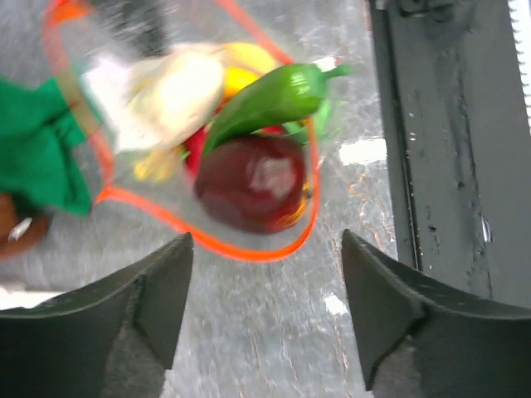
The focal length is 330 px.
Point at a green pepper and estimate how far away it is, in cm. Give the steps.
Pixel: (290, 93)
Edges: (263, 76), (281, 124)
Apparent span = √((281 - 263)² + (124 - 76)²) = 51 px
Real span ≈ 2.9 cm
Depth = focal length × real span / apparent span = 330 × 2.9 / 51 = 18.8 cm
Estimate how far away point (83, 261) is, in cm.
41.7
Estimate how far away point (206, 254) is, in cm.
38.0
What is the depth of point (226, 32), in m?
0.390
